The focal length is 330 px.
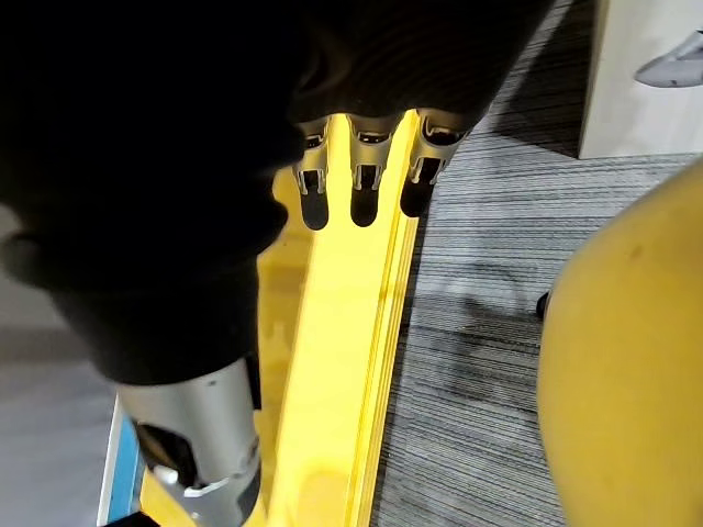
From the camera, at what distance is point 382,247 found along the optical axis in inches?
18.18

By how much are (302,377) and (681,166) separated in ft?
1.990

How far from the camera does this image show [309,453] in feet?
1.567

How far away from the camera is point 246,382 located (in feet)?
0.239

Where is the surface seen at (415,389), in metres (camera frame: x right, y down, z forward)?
(0.137, 0.207, 0.603)

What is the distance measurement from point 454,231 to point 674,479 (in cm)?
53.5

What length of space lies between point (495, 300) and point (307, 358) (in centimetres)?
32.5

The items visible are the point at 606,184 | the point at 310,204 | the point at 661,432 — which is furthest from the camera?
the point at 606,184

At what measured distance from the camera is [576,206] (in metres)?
0.502

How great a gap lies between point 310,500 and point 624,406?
1.536 ft

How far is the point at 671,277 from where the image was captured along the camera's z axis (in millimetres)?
107

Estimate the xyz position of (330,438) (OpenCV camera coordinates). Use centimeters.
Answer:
(-1.4, 22.8, 46.4)

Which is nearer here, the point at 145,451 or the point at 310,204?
the point at 145,451

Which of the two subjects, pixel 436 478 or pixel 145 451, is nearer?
pixel 145 451

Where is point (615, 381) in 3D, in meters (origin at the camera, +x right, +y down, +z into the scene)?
(0.096, 0.037, 0.115)

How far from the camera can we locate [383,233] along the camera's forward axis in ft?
1.519

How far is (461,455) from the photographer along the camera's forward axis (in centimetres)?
55.0

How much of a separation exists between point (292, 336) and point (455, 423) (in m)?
0.314

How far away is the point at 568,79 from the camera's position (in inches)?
20.58

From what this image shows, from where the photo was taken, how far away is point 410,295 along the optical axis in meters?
0.632

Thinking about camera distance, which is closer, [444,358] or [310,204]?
[310,204]

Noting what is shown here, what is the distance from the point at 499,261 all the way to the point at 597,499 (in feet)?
1.579

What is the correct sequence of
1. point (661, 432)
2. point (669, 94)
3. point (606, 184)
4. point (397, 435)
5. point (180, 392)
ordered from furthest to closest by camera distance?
point (397, 435) → point (606, 184) → point (669, 94) → point (661, 432) → point (180, 392)
